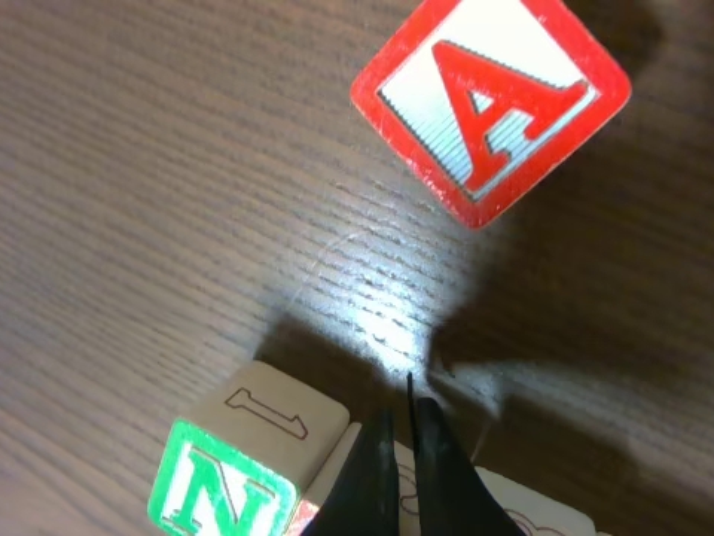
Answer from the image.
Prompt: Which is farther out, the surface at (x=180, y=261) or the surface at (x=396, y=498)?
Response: surface at (x=180, y=261)

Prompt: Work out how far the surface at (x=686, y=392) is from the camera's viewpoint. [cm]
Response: 9.4

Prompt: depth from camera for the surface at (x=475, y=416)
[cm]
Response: 11.0

